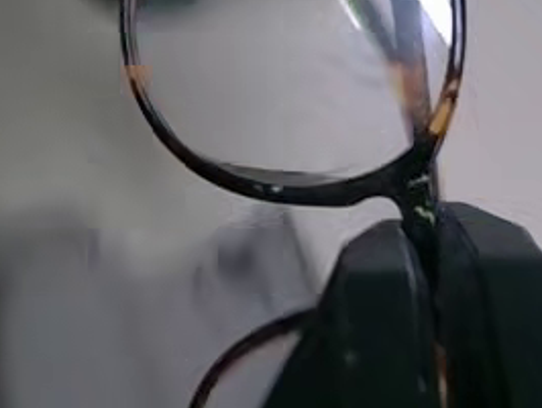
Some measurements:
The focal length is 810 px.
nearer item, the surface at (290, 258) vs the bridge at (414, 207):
The bridge at (414, 207).
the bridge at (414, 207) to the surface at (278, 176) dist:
23 millimeters.
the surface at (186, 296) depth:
267 millimeters.
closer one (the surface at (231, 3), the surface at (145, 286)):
The surface at (231, 3).
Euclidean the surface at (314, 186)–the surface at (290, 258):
173 millimeters.
